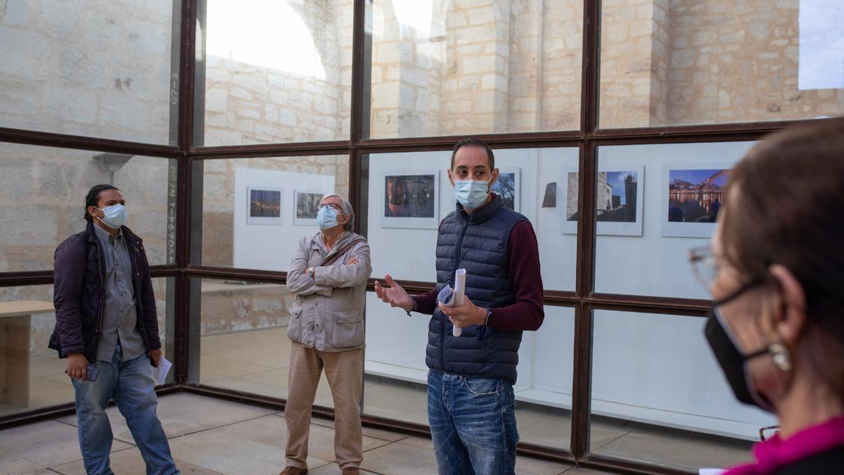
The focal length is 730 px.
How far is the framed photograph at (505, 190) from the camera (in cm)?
534.8
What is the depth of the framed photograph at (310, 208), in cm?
643.0
